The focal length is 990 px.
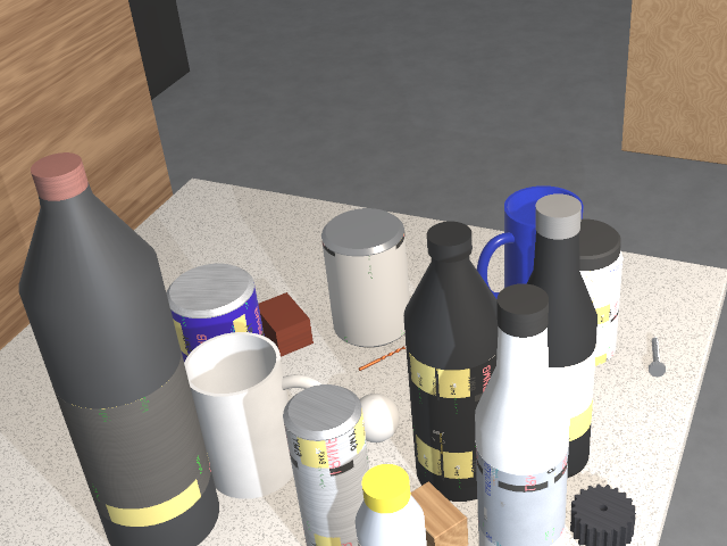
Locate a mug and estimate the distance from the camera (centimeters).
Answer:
(244, 415), 73.1 centimeters

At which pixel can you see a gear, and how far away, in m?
(602,516), 0.705 m

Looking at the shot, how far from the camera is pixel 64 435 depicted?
2.819 feet

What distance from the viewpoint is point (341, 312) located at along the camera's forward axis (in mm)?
902

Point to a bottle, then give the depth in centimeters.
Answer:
(521, 431), 60.7 centimeters

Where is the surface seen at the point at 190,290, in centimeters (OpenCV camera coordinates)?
(-14.3, 1.5, 82.6)

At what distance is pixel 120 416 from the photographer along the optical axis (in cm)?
65.5

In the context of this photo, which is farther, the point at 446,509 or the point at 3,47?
the point at 3,47

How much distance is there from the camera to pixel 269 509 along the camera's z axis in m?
0.771

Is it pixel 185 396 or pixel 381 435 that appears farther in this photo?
pixel 381 435

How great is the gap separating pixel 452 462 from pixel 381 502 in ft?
0.430

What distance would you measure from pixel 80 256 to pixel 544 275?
304 millimetres

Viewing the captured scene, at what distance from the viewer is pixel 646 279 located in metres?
0.965

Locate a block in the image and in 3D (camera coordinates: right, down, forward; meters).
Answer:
(441,518), at (0.055, 0.175, 0.708)

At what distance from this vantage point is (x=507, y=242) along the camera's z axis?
0.883 metres

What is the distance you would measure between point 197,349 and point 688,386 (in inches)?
16.22

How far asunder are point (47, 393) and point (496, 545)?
0.450 meters

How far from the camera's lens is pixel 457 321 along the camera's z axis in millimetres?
667

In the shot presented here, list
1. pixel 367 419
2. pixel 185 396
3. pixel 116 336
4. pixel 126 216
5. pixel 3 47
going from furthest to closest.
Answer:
pixel 126 216 → pixel 3 47 → pixel 367 419 → pixel 185 396 → pixel 116 336

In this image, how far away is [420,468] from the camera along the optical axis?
0.763m

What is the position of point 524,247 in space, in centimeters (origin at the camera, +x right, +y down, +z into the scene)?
(14.3, -2.3, 88.0)
